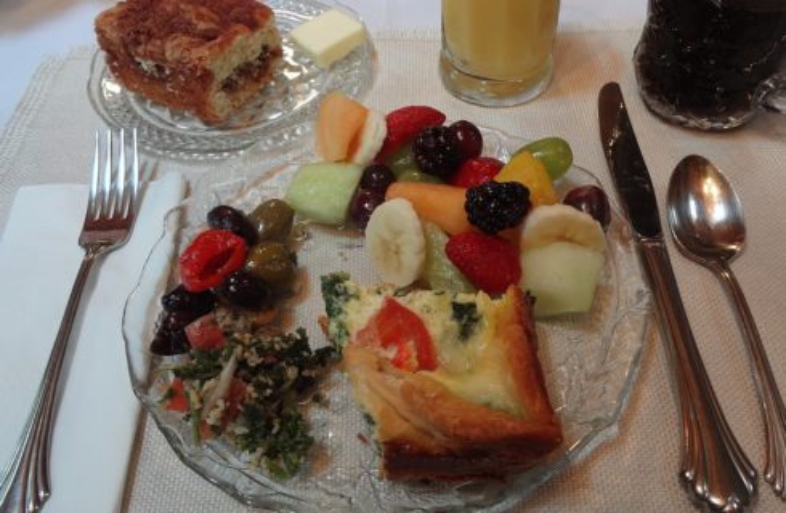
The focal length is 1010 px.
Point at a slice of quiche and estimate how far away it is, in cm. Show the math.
Position in the image: (445, 379)
Opposite edges: (323, 286), (547, 452)
Size in pixels = sqrt((547 - 323)**2 + (452 - 286)**2) = 279 px
Real size ~ 10.2 cm
Depth = focal length * real size / size in pixels = 1010 * 10.2 / 279 = 36.9 cm
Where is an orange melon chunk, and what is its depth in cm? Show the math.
Position in the image: (435, 204)
Opposite edges: (392, 183), (472, 226)
Size in pixels = sqrt((472 - 392)**2 + (226 - 183)**2) = 91 px
Real size ~ 3.9 cm
Depth = focal length * real size / size in pixels = 1010 * 3.9 / 91 = 43.3 cm
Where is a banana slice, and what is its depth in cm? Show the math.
Position in the image: (397, 242)
Opposite edges: (392, 199), (401, 286)
Size in pixels = sqrt((401 - 392)**2 + (286 - 199)**2) = 87 px
Real size ~ 3.6 cm
Depth = focal length * real size / size in pixels = 1010 * 3.6 / 87 = 41.8 cm
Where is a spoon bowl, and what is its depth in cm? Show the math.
Position in the image: (704, 212)
Opposite edges: (685, 157), (722, 258)
Size in pixels = sqrt((722 - 685)**2 + (258 - 157)**2) = 108 px
Real size ~ 4.8 cm
Depth = focal length * real size / size in pixels = 1010 * 4.8 / 108 = 44.9 cm
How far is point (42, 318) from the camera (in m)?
0.43
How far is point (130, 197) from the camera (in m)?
0.47
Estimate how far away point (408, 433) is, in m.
0.35
